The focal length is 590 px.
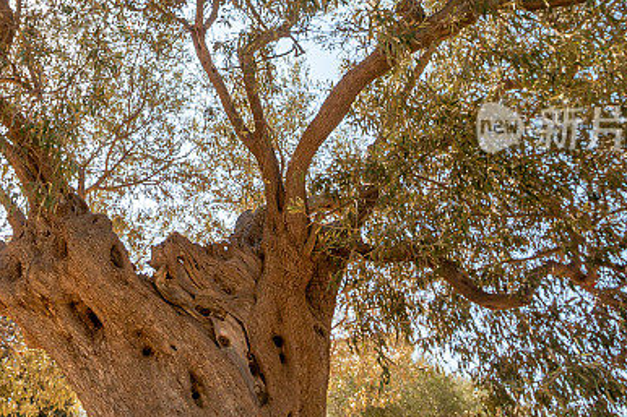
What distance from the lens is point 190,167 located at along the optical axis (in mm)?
9925

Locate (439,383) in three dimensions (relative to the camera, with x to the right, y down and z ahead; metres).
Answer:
(3.33, 4.86, 18.91)

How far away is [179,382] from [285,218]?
7.00ft

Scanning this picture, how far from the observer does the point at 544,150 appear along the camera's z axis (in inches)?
253

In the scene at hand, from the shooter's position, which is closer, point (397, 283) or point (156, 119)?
point (397, 283)

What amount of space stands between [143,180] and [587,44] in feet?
21.6

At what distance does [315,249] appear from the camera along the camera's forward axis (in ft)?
23.7

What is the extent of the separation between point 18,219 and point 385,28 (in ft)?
14.4

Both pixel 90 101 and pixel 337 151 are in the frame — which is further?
pixel 337 151

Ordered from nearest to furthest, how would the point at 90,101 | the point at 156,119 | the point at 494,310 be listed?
the point at 90,101 → the point at 494,310 → the point at 156,119

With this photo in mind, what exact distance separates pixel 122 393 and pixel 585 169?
4.98 metres

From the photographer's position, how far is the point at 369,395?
48.3ft

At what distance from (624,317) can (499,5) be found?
10.3 ft

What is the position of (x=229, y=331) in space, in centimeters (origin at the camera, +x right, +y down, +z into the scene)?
(-91, 126, 632)

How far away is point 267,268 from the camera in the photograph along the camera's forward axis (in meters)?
6.93

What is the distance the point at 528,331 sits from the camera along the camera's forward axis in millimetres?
7106

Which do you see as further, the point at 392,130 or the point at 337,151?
the point at 337,151

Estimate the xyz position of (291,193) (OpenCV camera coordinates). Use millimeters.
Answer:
(-283, -184, 6722)

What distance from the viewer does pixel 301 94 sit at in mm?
9972

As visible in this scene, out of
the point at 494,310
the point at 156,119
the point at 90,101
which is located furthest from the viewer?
the point at 156,119

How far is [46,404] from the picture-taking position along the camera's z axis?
10.3 meters

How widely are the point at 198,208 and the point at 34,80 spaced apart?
5208mm

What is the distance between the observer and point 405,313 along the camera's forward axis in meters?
7.24
